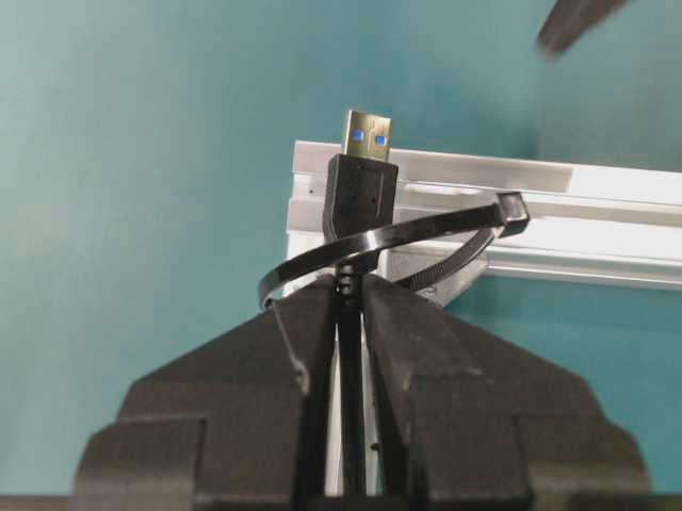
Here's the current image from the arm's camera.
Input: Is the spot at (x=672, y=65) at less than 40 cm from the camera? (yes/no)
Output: Yes.
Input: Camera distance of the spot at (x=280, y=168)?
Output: 22.7 cm.
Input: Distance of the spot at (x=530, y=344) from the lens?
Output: 21.4 cm.
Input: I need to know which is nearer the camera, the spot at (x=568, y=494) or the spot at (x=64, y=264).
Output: The spot at (x=568, y=494).
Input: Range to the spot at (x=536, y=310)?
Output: 21.7 cm.
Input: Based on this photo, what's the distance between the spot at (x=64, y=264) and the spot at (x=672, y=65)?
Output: 21.4 cm.
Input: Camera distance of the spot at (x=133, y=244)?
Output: 22.0 cm.
